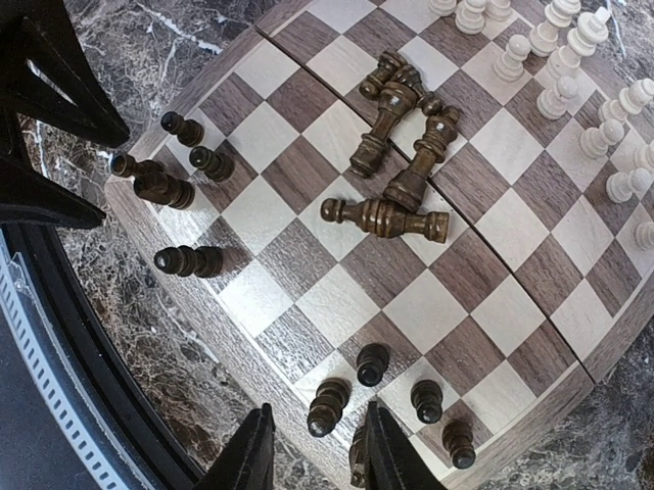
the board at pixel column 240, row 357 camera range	176 millimetres.
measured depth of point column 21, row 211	89 millimetres.
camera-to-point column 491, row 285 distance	152 millimetres.
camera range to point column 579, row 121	144 millimetres.
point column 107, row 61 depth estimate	242 millimetres.
